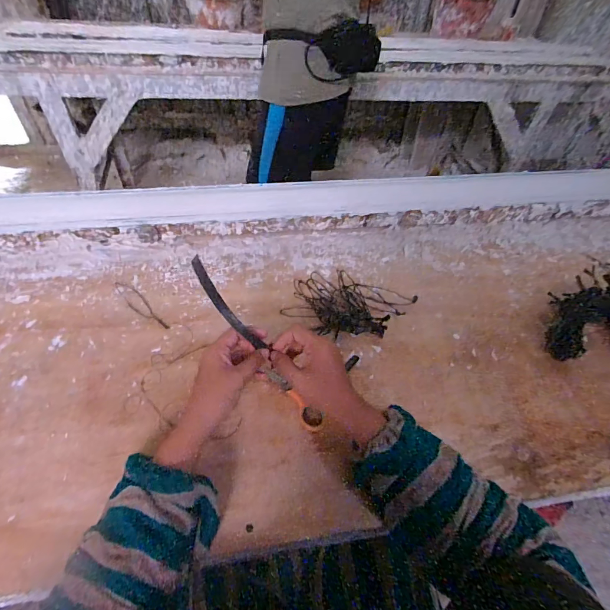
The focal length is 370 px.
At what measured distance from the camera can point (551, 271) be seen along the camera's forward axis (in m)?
0.69

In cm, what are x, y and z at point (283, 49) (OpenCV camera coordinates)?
(-5.8, -69.3, 98.2)

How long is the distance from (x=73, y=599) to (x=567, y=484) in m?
0.53

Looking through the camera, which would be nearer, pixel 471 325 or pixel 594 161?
pixel 471 325

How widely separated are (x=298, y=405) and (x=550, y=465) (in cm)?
31.6

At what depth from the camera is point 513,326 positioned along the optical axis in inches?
23.78

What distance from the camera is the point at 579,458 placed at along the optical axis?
478 millimetres

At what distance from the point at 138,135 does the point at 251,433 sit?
2339 mm

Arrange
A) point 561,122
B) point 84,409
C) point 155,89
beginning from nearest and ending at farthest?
point 84,409, point 155,89, point 561,122

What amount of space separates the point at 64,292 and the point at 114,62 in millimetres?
1003

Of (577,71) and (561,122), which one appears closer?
(577,71)

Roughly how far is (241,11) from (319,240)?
175.6 cm

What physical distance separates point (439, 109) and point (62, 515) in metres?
2.48

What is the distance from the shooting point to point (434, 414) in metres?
0.51

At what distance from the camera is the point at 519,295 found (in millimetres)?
649

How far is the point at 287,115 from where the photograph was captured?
3.588ft

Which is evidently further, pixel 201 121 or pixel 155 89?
pixel 201 121

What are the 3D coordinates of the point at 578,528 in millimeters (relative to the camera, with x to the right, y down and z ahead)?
(865, 707, 1242)

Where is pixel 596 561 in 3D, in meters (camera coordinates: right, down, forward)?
(0.899, 0.790, 1.218)

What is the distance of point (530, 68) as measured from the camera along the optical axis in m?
1.43

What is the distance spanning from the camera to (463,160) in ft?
7.37

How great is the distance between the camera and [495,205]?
723 millimetres

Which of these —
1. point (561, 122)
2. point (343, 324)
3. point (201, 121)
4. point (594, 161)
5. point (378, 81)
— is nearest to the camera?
point (343, 324)
